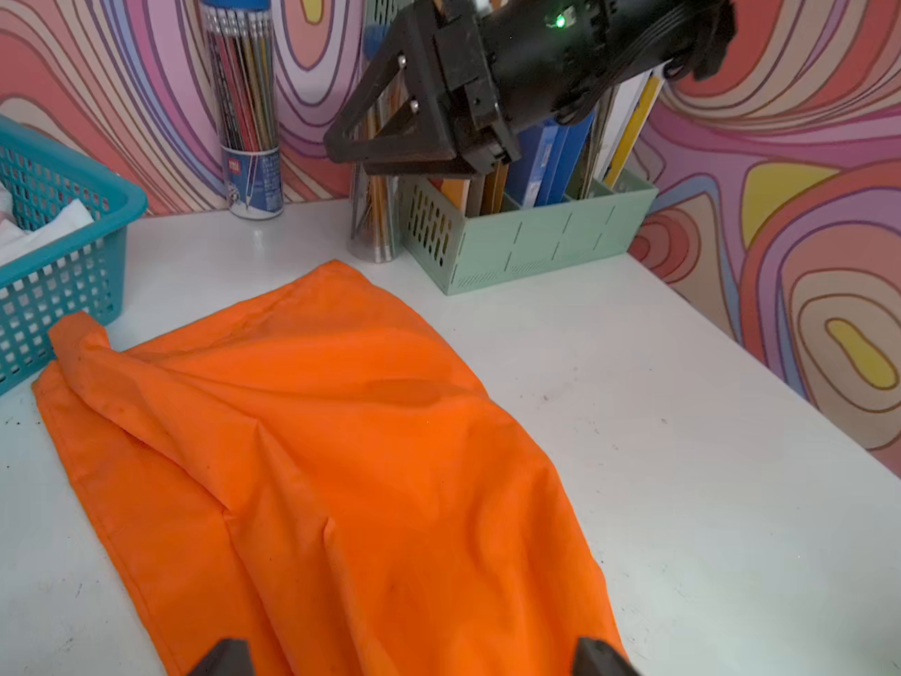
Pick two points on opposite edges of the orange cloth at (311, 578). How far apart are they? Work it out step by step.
Physical span ~ 28.4 cm
Opposite edges: (159, 652), (550, 464)
Span in pixels = sqrt((550 - 159)**2 + (652 - 464)**2) = 434 px
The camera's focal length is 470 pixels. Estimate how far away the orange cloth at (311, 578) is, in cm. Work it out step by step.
Distance = focal length * physical span / span in pixels = 470 * 28.4 / 434 = 30.8 cm
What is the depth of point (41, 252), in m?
0.321
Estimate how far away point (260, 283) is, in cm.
50.3
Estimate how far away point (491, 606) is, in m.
0.314
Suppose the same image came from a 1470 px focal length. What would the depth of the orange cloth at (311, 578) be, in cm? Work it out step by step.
Distance = focal length * physical span / span in pixels = 1470 * 28.4 / 434 = 96.2 cm
